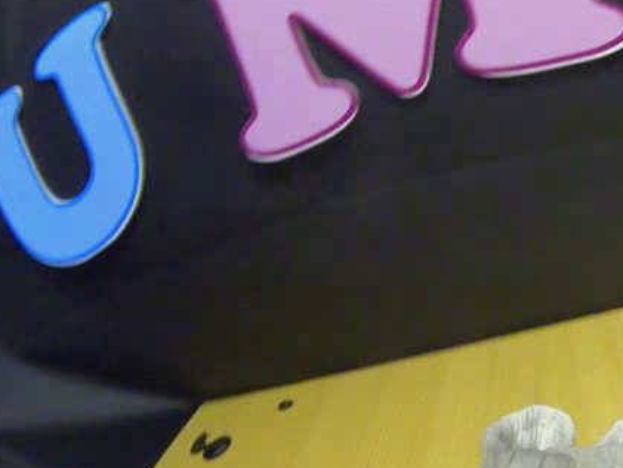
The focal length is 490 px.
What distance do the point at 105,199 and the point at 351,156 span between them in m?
0.294

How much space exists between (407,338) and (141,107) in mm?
422

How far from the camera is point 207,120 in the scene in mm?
455

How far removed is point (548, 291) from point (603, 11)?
0.326 meters

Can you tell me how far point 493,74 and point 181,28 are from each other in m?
0.298

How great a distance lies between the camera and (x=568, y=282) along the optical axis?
432mm

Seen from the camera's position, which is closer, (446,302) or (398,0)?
(398,0)

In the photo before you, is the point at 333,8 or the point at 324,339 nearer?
the point at 333,8

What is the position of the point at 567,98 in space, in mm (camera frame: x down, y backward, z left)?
(-140, -346, -199)

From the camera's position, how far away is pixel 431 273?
18.71 inches

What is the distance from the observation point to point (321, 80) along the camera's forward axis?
1.328 ft

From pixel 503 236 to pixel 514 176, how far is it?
0.234 ft

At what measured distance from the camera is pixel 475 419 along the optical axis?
0.408m

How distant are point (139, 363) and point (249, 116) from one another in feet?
1.396

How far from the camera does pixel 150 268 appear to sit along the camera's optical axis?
1.841ft

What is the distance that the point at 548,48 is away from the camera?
0.330m

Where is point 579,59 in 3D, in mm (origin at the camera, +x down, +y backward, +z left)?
(-176, -326, -198)

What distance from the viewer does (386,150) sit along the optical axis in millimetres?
419

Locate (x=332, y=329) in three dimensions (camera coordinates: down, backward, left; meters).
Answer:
(0.125, -0.546, -0.023)

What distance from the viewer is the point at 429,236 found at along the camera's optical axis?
45.2cm

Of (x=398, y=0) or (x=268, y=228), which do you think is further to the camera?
(x=268, y=228)
